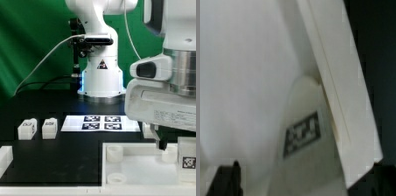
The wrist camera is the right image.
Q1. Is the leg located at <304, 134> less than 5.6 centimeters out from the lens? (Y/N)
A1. N

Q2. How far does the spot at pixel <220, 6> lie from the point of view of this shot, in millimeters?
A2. 137 millimeters

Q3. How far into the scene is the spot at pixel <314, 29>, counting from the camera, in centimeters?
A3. 11.4 centimeters

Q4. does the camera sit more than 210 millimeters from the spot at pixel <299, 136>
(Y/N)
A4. N

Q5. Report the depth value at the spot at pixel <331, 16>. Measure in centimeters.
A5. 11.2 centimeters

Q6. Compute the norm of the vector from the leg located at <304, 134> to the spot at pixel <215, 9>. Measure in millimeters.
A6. 103 millimeters

